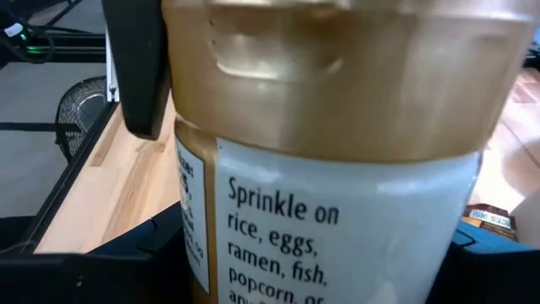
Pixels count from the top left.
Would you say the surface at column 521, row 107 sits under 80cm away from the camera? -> yes
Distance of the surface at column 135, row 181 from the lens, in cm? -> 33.2cm
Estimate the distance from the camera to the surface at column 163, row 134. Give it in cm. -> 38.5cm
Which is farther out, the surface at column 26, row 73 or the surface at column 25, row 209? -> the surface at column 26, row 73
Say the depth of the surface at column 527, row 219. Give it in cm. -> 26.2cm
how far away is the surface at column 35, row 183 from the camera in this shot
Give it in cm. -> 126.8cm
